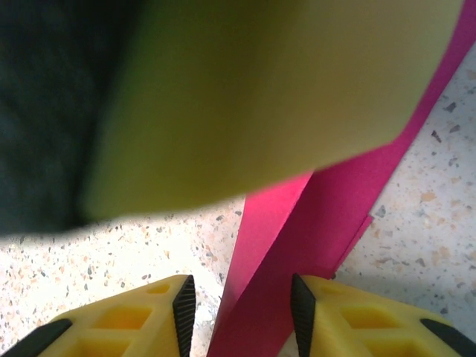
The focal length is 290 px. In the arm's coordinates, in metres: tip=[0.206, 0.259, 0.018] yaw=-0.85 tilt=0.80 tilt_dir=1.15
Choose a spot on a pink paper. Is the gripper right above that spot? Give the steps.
Pink paper: at (303, 233)
Where the gripper would land: (243, 289)
Gap right in the picture: about 0.020 m
Gap up in the picture: about 0.017 m
Picture right, in the arm's axes = (cos(yaw), sin(yaw)) = (cos(-0.85), sin(-0.85)) = (0.660, -0.751)
Picture up, in the arm's axes = (-sin(yaw), cos(yaw)) = (0.751, 0.660)
Move = gap right * picture right + gap up * picture up = 0.020 * (0.660, -0.751) + 0.017 * (0.751, 0.660) = (0.026, -0.004) m
New position = tip + move = (0.206, 0.259) + (0.026, -0.004) = (0.232, 0.255) m
Distance to move = sqrt(0.026^2 + (-0.004)^2) = 0.026 m
Lined up (within 0.02 m)? 0.026 >= 0.02, so no
